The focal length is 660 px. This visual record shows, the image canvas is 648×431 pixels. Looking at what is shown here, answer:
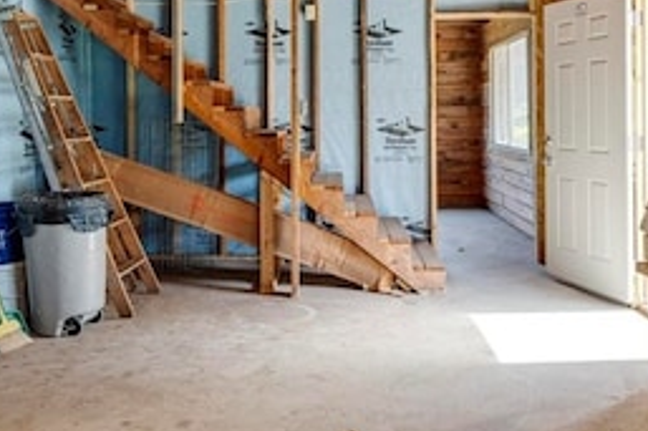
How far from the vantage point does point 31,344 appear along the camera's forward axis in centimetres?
394

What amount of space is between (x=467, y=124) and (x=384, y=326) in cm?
558

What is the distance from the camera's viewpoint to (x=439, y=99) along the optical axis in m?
9.26

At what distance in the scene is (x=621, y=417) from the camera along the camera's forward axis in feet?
10.5

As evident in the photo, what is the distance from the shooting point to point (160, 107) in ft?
19.0

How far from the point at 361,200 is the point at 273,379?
7.37 ft

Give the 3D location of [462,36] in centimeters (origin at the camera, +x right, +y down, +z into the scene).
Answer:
(193, -257, 913)

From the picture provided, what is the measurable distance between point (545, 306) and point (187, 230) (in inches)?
119

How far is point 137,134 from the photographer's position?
19.1ft

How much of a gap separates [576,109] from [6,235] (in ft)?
13.3

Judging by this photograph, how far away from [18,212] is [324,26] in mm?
3151

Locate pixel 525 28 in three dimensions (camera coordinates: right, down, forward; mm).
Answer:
(2237, -2126, 7280)

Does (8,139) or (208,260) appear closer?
(8,139)

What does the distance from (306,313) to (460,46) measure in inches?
230

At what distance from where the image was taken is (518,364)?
12.4ft

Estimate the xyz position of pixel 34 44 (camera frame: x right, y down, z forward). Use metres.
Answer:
(-2.11, -1.25, 4.53)

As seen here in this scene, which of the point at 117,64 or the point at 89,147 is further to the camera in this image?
the point at 117,64

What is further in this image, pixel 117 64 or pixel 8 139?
pixel 117 64

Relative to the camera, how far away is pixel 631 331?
4.31 metres

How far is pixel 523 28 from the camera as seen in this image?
7397mm

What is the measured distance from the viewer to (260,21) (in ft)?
19.0
